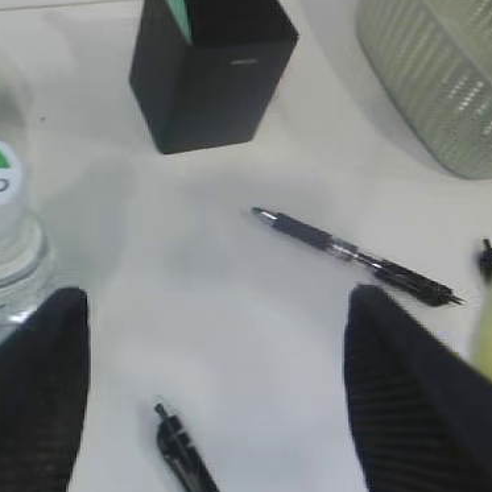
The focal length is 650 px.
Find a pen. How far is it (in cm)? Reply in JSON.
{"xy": [430, 292], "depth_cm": 40.8}
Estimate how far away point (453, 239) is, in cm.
44.8
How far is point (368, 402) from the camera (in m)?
0.10
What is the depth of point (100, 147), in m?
0.43
